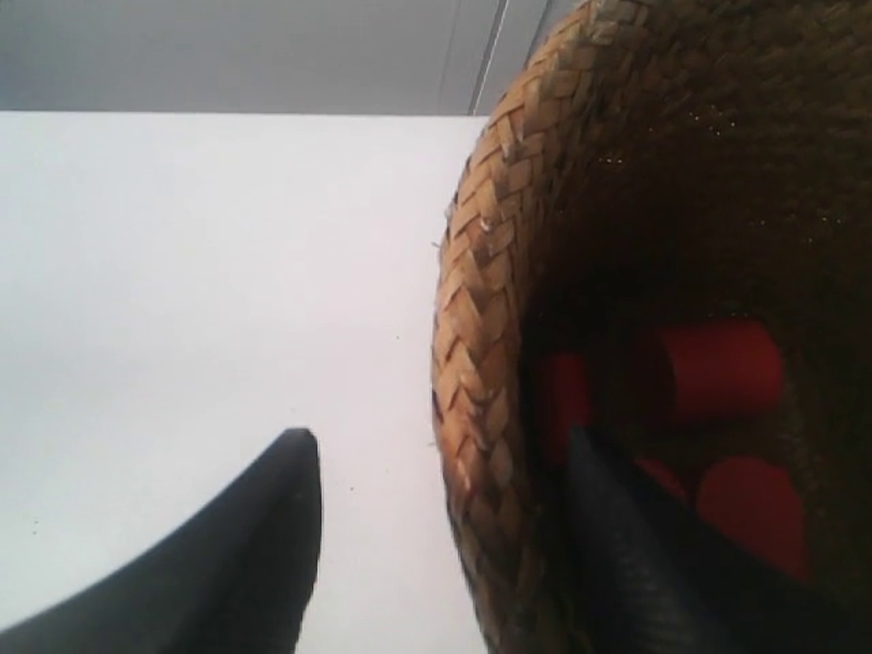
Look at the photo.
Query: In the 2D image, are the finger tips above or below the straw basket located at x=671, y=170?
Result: below
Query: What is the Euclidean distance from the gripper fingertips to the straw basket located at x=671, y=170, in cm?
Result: 16
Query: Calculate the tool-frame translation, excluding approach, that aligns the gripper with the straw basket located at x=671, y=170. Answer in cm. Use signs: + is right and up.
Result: (8, 3)
